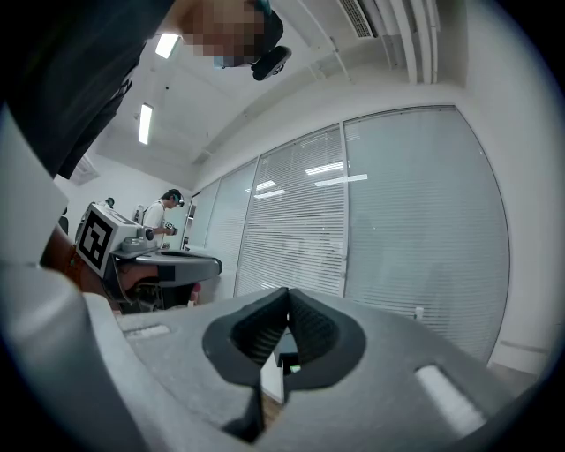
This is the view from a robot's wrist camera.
Query: Estimate the camera's range to the surface at (384, 291).
Result: 2.0 ft
Query: Has the surface at (266, 107) got more than 3.8 ft of space between it and the camera? Reply YES or NO.
Result: YES
Query: Can you tell me which is farther away, the surface at (186, 179) or the surface at (280, 216)?
Result: The surface at (186, 179)
Query: how far away is the surface at (295, 206) from the camera in this shot
Result: 3.8 ft
Query: From this vantage point, how far off is the surface at (264, 259)?
Result: 4.0 ft
Query: From the camera's point of view, is the surface at (267, 282) more than 2.1 ft away? Reply YES or NO.
Result: YES
